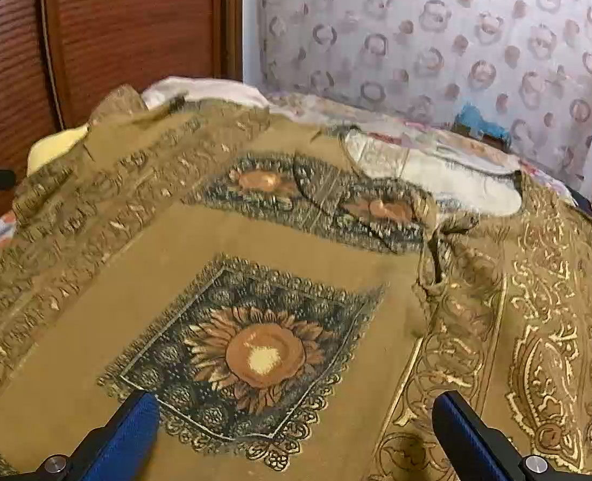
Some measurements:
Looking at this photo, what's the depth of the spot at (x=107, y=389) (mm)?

It's 128 mm away.

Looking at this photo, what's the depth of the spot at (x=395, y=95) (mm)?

It's 1833 mm away.

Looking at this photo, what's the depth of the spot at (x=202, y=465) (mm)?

It's 102 mm away.

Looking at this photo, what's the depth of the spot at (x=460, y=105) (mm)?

It's 1675 mm away.

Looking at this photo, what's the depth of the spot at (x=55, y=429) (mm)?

It's 105 mm away.

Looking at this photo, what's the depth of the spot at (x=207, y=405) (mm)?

It's 127 mm away.

